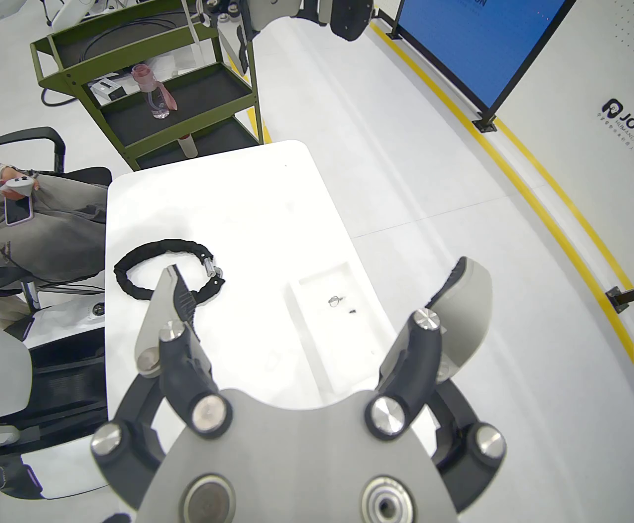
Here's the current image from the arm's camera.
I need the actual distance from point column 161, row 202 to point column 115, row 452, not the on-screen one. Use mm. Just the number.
694
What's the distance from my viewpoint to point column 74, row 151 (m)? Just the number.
1.416
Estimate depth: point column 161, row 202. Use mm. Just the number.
632
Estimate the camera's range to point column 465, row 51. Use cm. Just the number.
167.4
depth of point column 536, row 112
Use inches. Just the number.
59.2
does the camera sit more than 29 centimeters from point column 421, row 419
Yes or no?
yes
